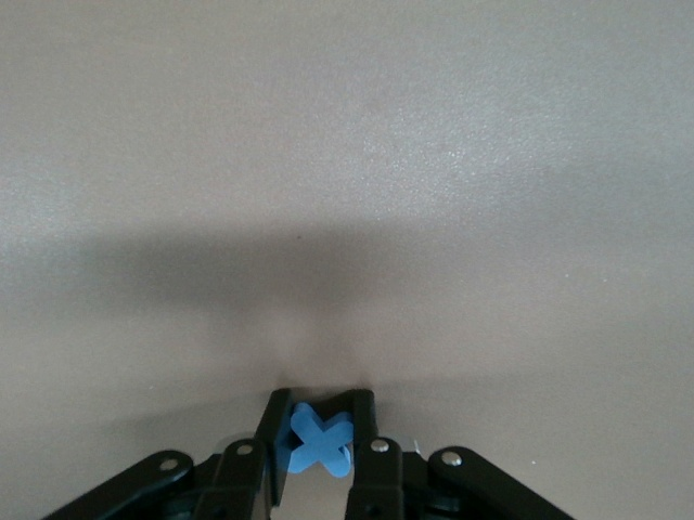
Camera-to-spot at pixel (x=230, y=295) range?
Around 149 millimeters.

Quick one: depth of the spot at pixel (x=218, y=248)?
Around 146 millimeters.

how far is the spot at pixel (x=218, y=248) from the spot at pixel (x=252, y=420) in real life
Around 64 millimeters.

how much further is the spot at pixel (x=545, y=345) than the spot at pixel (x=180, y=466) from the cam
Around 43 millimeters.

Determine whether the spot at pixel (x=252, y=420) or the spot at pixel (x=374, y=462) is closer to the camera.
The spot at pixel (x=374, y=462).

